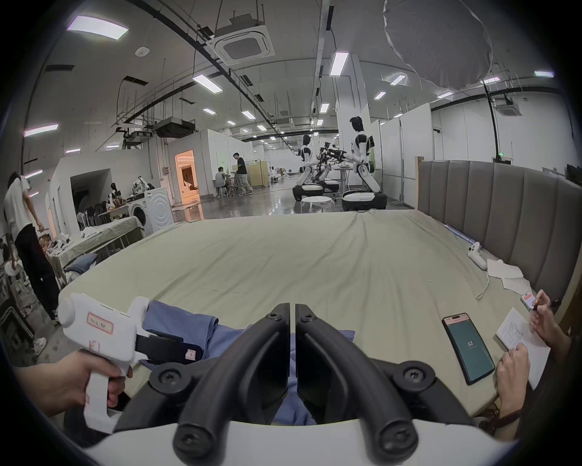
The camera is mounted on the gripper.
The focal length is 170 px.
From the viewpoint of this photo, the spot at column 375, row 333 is 0.9 feet away.
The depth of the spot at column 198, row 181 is 22.6 feet.
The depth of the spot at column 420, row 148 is 6.8 feet.
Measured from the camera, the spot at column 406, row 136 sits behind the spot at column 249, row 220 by 4.2 feet.
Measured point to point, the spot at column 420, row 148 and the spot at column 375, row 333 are 10.2 feet apart.
